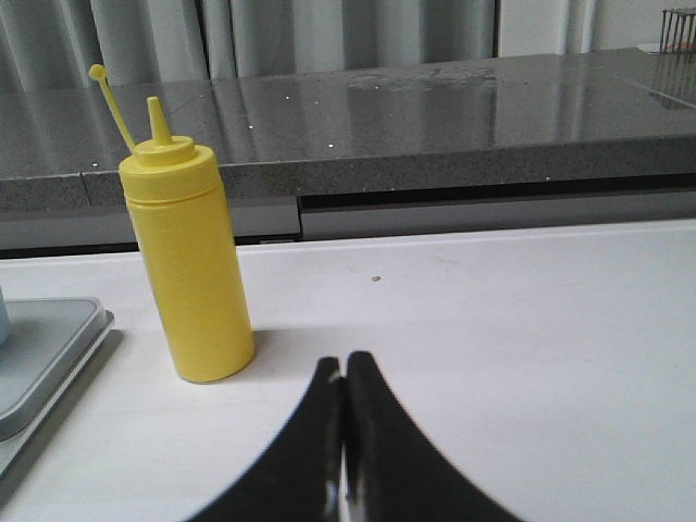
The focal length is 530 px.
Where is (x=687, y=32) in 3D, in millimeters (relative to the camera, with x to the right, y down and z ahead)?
(626, -394, 982)

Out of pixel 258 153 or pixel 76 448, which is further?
pixel 258 153

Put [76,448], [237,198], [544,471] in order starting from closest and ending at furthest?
[544,471], [76,448], [237,198]

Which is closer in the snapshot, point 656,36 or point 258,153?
point 258,153

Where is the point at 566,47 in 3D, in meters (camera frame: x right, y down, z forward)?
(0.439, -0.399, 1.071)

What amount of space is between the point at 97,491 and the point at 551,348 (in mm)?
320

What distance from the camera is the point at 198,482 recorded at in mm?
320

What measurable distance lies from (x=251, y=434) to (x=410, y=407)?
0.348ft

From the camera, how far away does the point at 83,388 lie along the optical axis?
40.4 cm

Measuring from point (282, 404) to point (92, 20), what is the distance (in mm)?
1049

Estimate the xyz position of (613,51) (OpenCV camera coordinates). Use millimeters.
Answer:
(511, -373, 1026)

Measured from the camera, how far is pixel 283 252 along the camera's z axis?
1.911ft

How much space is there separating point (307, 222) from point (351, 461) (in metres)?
0.520

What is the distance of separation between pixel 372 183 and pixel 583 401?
298mm

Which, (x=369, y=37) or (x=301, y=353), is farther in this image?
(x=369, y=37)

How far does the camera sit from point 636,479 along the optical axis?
29.8 centimetres

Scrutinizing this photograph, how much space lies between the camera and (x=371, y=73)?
3.368 feet

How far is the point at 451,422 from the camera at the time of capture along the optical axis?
34.5 cm

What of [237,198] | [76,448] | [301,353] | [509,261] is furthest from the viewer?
[237,198]

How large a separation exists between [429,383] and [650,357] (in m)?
0.160

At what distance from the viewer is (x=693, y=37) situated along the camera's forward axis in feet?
3.209

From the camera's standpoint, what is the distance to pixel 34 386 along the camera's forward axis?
1.159 ft

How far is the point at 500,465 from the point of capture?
313mm
